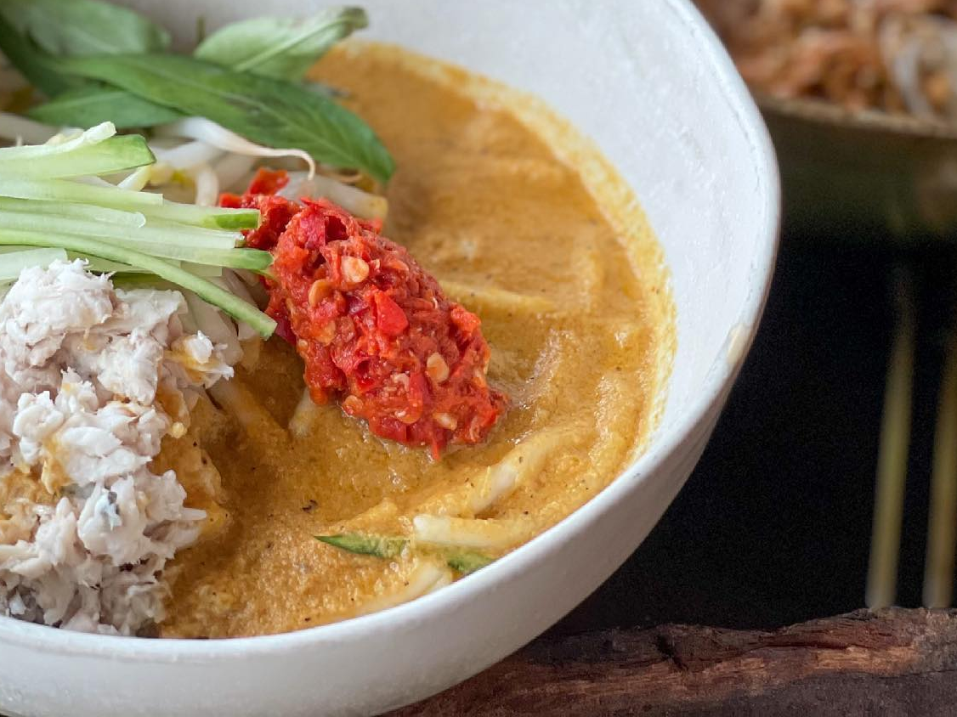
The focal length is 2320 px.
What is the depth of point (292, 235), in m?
0.379
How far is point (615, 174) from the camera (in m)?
0.427
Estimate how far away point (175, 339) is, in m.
0.365
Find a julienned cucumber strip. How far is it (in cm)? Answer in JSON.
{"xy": [52, 194], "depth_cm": 37.9}
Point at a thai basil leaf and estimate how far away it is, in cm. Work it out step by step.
Pixel: (245, 105)
Edge pixels: (56, 59), (393, 161)
Size in pixels = sqrt((393 - 56)^2 + (161 - 59)^2) = 352 px
True size ≈ 6.3 cm
Depth = focal length * true size / size in pixels = 2320 * 6.3 / 352 = 41.5 cm
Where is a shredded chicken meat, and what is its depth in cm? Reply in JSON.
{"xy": [14, 444], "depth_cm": 35.0}
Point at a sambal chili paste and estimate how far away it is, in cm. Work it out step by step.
Pixel: (371, 322)
Edge pixels: (249, 190), (479, 439)
Size in pixels = sqrt((479 - 249)^2 + (439 - 190)^2) = 339 px
True size ≈ 5.5 cm
Depth = focal length * true size / size in pixels = 2320 * 5.5 / 339 = 37.6 cm
